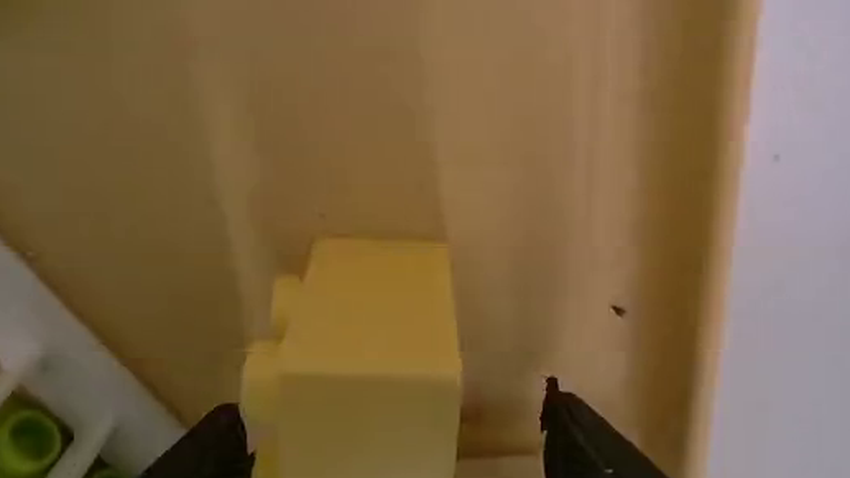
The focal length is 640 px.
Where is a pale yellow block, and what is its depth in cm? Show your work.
Pixel: (369, 353)
Endpoints: (278, 413), (457, 413)
Apparent span = 457 − 278 = 179 px
Real span ≈ 2.0 cm
Depth = focal length × real span / apparent span = 640 × 2.0 / 179 = 7.2 cm
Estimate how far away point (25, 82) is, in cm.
9.0
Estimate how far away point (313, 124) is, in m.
0.091
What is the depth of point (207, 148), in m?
0.093
